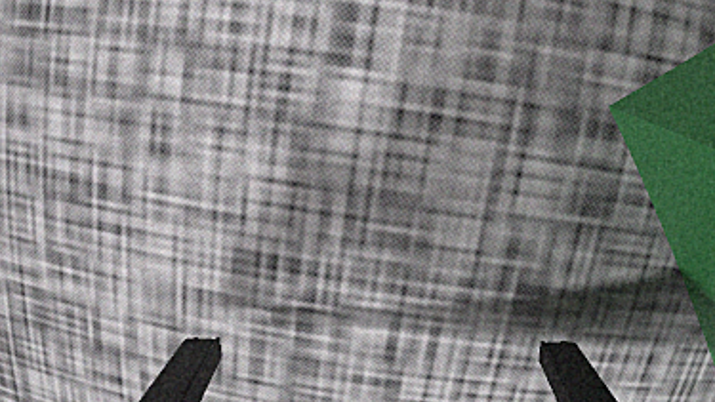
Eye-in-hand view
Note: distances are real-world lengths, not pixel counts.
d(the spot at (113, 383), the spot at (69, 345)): 1.5 cm.
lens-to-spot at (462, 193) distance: 11.9 cm.
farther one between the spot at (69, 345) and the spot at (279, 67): The spot at (69, 345).
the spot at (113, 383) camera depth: 14.1 cm.
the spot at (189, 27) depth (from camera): 11.4 cm.
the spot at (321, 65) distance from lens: 11.4 cm.
